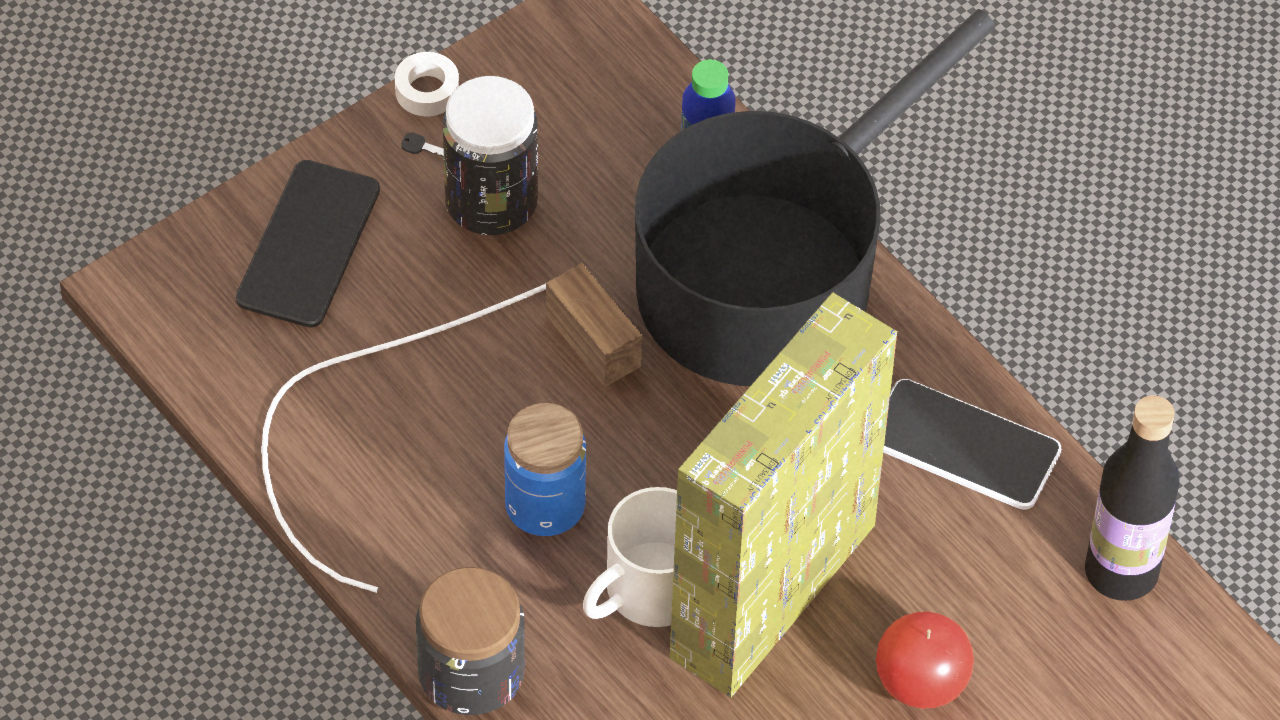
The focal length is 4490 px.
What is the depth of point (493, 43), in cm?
388.5
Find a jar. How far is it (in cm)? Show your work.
Position in the image: (470, 641)
Edge pixels: (417, 641), (524, 641)
Span in the image = 524 − 417 = 107 px
Physical span ≈ 8.2 cm
Depth = focal length × physical span ÷ span in the image = 4490 × 8.2 ÷ 107 = 344.1 cm
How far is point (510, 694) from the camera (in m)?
3.513
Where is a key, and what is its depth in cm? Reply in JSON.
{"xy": [419, 145], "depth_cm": 382.0}
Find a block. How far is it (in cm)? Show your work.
Position in the image: (593, 324)
Edge pixels: (555, 278), (632, 371)
Span in the image = √((632 − 555)² + (371 − 278)²) = 121 px
Physical span ≈ 9.9 cm
Depth = focal length × physical span ÷ span in the image = 4490 × 9.9 ÷ 121 = 367.4 cm
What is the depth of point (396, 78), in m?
3.839
